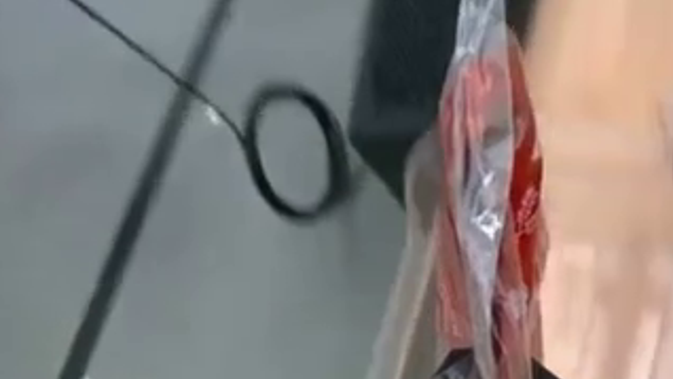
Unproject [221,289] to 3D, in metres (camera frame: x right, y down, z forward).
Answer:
(-0.250, 0.223, 1.552)

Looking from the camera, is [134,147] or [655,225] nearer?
[655,225]

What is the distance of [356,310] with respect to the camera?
4.532ft

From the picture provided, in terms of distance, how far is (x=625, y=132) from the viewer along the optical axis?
40.3 centimetres

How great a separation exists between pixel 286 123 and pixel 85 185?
0.579 m

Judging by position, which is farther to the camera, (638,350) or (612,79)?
(612,79)

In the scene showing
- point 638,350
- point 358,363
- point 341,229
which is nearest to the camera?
point 638,350

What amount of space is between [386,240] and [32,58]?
135.2cm

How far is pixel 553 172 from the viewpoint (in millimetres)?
412

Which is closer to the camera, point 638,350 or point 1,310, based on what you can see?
point 638,350

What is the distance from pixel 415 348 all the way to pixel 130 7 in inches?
76.31

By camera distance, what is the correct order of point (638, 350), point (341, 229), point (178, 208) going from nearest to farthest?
point (638, 350)
point (341, 229)
point (178, 208)

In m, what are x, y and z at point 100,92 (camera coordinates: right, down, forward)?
(-0.632, -0.258, 2.009)

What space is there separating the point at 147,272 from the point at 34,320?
32.9cm

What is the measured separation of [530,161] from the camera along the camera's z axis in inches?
3.76

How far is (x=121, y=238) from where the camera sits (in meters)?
1.743

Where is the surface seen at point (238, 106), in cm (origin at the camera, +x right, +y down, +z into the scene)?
(-23.4, -19.8, 177.1)

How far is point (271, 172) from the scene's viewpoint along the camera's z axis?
5.374 ft

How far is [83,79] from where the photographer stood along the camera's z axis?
206.3 cm

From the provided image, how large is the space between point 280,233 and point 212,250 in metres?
0.174

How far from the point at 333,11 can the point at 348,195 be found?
52.2 cm

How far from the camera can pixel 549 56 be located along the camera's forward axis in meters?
0.449

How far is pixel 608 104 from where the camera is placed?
41.6cm
